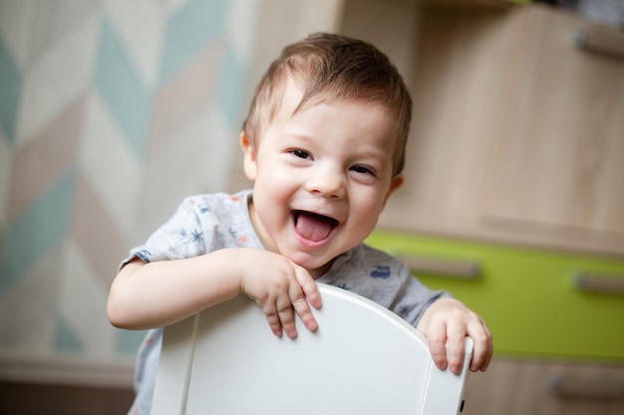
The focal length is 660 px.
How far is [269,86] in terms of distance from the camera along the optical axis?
0.76 m

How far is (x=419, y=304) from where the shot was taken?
82 centimetres

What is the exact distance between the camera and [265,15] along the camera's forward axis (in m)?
1.47

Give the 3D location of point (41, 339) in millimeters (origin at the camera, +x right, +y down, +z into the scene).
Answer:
(-707, 346, 1725)

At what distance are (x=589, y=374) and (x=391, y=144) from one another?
1.26 m

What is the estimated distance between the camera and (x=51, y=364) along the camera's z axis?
1.71 meters

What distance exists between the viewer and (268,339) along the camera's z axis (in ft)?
1.93

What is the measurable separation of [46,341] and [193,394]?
4.21 ft

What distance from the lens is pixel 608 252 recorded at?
1.65 meters

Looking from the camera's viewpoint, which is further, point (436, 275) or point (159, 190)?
point (159, 190)

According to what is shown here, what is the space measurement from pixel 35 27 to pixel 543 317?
4.70 feet

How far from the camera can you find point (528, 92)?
5.28ft

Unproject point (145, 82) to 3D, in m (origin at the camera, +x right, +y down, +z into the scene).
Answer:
(-0.44, -0.33, 1.72)

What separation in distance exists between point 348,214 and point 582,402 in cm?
129

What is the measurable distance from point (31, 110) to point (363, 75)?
1194mm

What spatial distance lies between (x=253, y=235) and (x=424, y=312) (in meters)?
0.23

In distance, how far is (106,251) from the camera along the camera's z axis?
176 cm

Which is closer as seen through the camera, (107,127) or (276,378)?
(276,378)

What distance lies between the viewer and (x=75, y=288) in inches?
68.5

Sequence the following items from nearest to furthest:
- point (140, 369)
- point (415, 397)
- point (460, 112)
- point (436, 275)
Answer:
1. point (415, 397)
2. point (140, 369)
3. point (436, 275)
4. point (460, 112)

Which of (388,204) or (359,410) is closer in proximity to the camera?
(359,410)

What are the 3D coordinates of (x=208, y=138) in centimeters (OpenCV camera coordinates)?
(-28, -19, 181)

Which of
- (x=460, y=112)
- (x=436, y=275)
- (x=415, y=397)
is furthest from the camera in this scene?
(x=460, y=112)
